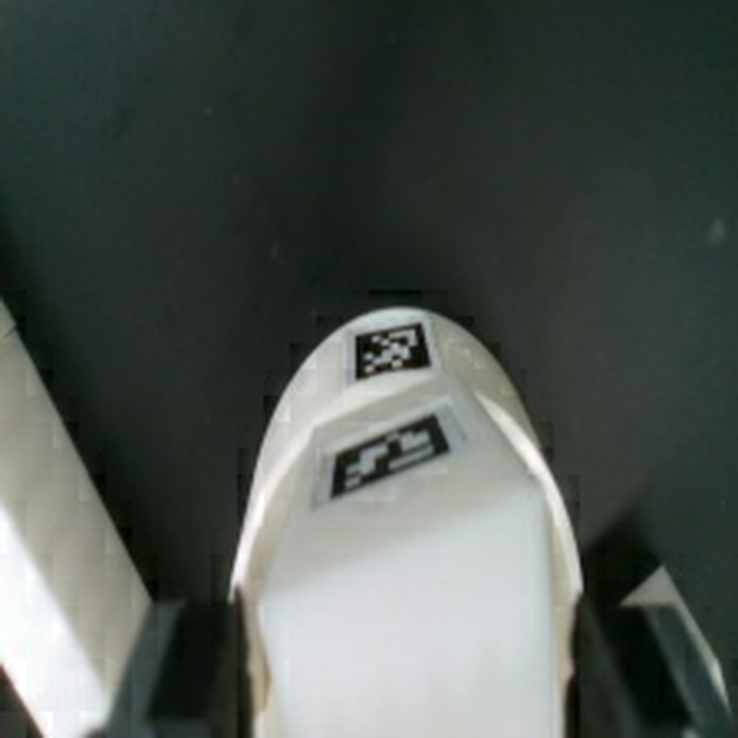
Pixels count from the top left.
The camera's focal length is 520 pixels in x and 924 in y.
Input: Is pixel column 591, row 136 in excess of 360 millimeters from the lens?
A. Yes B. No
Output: B
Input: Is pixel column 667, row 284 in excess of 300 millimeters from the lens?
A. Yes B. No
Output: B
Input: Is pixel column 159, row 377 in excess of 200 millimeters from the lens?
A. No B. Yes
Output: A
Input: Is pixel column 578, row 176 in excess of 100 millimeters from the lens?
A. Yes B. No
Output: A
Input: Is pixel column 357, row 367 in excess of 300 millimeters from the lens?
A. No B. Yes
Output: A
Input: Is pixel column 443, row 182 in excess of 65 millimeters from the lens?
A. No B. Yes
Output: B
